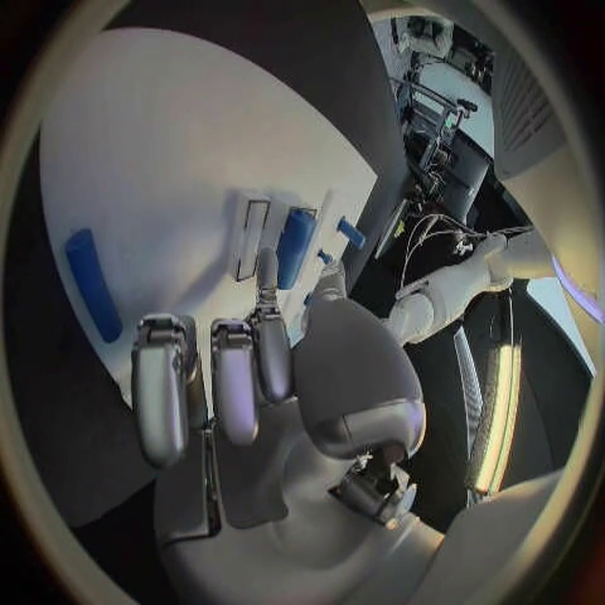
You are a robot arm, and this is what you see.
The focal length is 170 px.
> Distance, the spot at 335,155 to the spot at 228,252 (cm)? Return JSON.
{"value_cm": 13.7}
> Taking depth into account, what's the distance between the spot at 298,290 and the spot at 149,255 (cm)? Return JSON.
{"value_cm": 20.6}
> distance from camera to the spot at 228,252 (cm)? Return JSON.
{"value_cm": 12.3}
> Which of the spot at 335,155 and the spot at 169,303 is the camera farther from? Return JSON.
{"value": "spot at 335,155"}
> Tell me how far it is between the spot at 281,237 and the spot at 169,303. Report lengths in cm. Return JSON.
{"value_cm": 9.6}
> What's the depth to the spot at 298,290 (cm)? Return JSON.
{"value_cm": 26.1}
> I need the depth offset of the spot at 361,198 relative to the spot at 149,255, please. Report lengths in cm. Return JSON.
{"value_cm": 18.7}
